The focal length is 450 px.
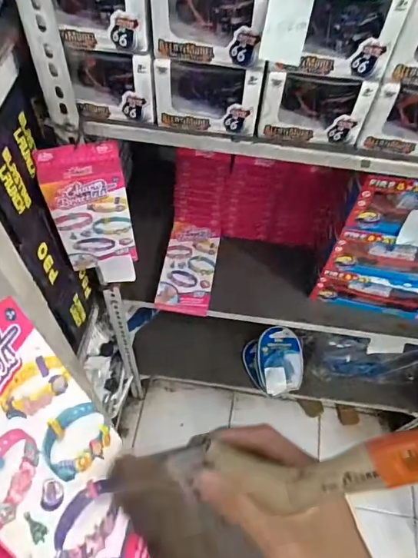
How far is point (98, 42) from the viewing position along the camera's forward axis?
0.47 meters

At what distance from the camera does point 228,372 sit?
1432mm

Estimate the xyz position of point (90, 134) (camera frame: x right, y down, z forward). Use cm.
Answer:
(-15.1, -18.4, 56.7)

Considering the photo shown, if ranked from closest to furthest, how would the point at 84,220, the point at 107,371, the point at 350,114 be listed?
the point at 350,114, the point at 84,220, the point at 107,371

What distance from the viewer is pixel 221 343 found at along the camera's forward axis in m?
1.42

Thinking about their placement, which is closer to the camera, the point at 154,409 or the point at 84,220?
the point at 84,220

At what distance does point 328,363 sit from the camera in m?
1.32

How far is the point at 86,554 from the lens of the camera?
27.7 cm

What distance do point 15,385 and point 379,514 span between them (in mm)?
1474

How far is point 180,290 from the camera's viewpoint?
0.93 meters

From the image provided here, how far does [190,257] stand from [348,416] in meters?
0.91

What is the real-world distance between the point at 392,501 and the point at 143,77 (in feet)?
4.71

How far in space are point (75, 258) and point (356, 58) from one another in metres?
0.49

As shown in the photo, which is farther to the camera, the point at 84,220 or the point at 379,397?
the point at 379,397

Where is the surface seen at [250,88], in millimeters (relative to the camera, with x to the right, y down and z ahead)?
(45, -210, 493)

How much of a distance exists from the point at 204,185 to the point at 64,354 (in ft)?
1.43

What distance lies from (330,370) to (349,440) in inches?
13.46

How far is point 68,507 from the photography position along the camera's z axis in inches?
11.00

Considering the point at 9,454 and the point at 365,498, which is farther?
the point at 365,498

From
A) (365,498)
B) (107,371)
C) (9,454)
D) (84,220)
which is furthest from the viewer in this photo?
(365,498)

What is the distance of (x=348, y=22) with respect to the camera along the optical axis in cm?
44.4

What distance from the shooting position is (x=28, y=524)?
0.25m

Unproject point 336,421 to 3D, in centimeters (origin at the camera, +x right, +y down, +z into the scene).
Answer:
(43.0, 48.2, 151.2)
